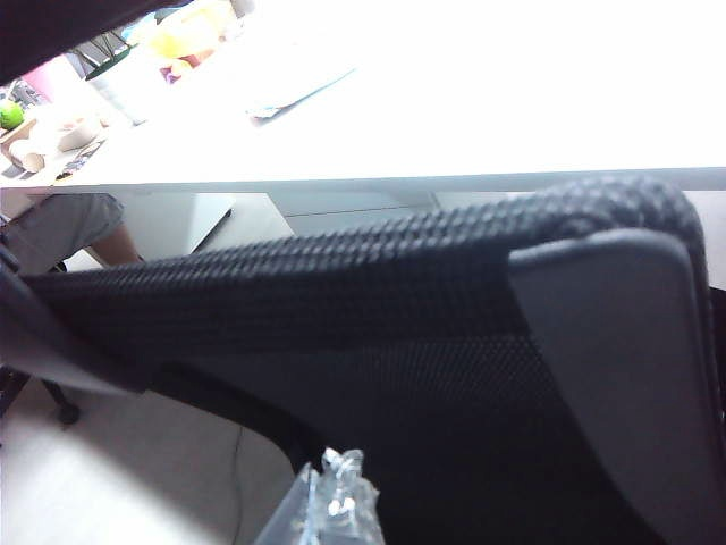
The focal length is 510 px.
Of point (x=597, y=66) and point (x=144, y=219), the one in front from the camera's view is point (x=597, y=66).
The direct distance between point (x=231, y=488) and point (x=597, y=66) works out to 157.5 cm.
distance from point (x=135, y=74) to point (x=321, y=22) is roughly 45.7 cm
